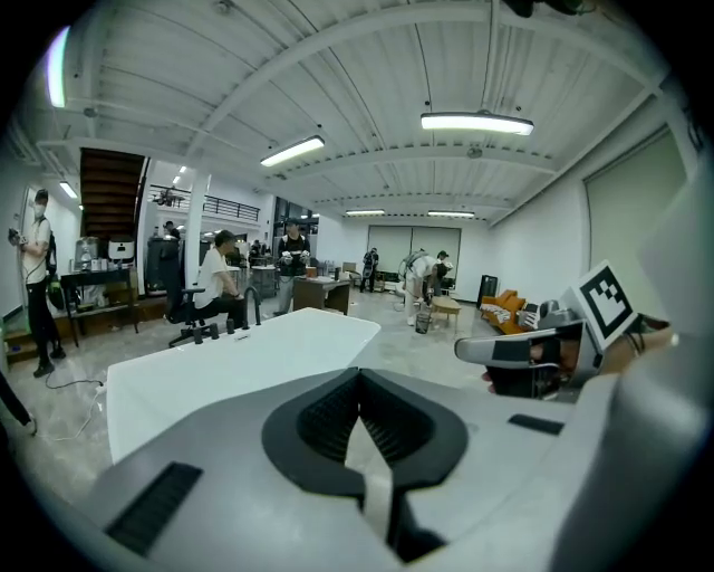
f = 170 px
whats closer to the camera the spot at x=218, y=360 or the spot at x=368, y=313 spot at x=218, y=360
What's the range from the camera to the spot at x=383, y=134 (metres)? 1.95
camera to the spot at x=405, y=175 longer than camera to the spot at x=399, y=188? no
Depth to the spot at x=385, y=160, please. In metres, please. 2.34
